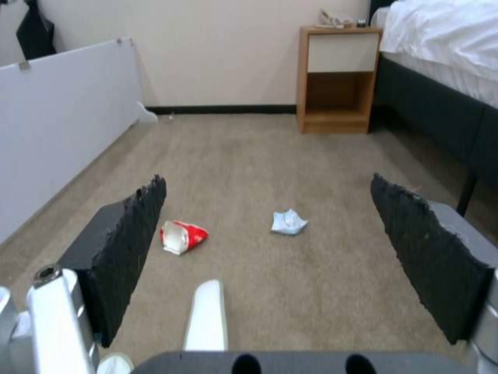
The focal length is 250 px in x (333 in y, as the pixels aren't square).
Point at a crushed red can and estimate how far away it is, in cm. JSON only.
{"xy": [180, 237], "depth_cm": 83.4}
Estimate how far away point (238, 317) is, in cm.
66.1
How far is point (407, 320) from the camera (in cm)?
64.4
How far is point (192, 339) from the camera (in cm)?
58.4
